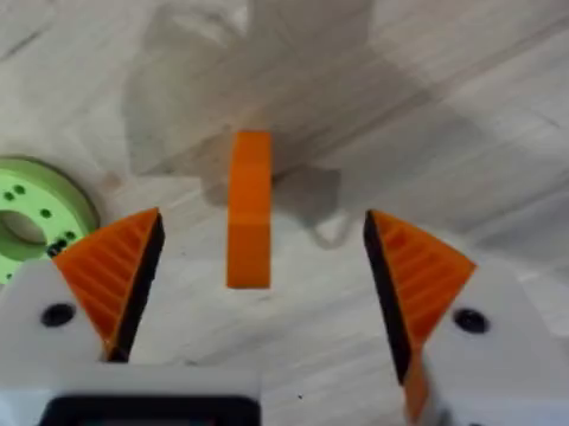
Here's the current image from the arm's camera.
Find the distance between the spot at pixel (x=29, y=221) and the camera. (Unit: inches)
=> 10.5
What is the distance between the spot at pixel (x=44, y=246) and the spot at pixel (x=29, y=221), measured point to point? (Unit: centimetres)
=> 1.9
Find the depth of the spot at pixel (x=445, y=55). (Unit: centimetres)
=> 22.9
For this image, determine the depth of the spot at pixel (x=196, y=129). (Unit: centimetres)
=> 24.4
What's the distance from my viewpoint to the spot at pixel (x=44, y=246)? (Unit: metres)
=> 0.274
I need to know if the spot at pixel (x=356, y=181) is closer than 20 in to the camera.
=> yes
